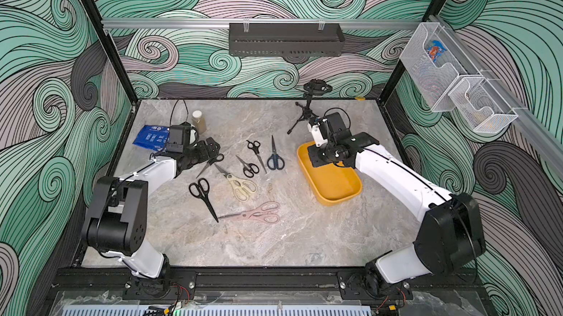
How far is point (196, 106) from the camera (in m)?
1.214
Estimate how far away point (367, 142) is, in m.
0.603
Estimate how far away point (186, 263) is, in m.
0.789
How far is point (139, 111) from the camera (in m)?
1.192
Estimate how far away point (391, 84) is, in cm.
118.6
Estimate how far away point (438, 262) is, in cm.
44.3
